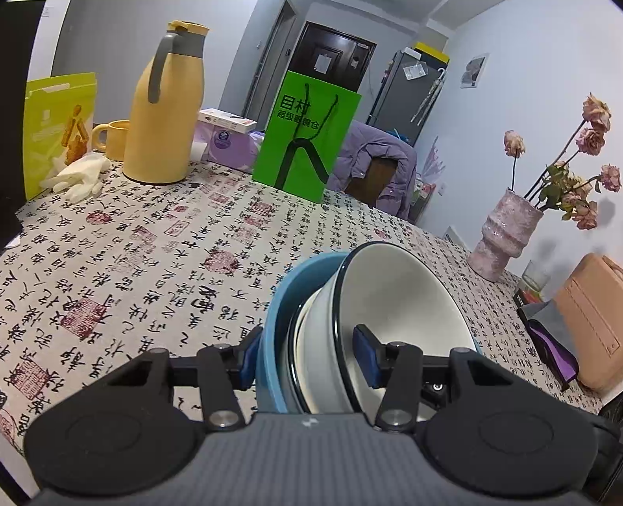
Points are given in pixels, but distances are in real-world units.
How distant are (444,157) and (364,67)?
2.955 meters

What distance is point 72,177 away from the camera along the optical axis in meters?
0.369

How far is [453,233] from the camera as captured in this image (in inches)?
61.91

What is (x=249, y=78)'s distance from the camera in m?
2.951

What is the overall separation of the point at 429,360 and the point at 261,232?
1.354ft

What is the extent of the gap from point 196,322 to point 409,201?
1.255 meters

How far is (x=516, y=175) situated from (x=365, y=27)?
4034 millimetres

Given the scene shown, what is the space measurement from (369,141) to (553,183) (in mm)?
860

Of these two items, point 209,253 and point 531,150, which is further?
point 531,150

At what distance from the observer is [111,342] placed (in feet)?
0.719

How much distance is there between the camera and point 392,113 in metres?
2.790

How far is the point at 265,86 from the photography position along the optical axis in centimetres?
369.1

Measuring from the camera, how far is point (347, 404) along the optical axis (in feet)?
0.304

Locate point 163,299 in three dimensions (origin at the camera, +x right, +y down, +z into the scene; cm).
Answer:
(-16.1, 5.0, 29.1)

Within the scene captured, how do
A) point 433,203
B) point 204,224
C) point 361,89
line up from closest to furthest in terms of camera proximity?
point 204,224
point 433,203
point 361,89

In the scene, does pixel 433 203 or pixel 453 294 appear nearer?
pixel 453 294

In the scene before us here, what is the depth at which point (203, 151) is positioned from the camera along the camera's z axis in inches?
24.65

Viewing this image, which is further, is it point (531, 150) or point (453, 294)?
point (531, 150)

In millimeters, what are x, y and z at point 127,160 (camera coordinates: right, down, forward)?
(-354, -181, 467)

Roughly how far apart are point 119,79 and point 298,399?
360.5cm

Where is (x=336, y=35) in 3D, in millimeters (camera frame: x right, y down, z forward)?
(402, -3477, 3751)

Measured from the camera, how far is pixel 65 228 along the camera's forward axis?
1.002ft

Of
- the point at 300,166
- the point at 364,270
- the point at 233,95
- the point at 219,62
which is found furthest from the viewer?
the point at 233,95
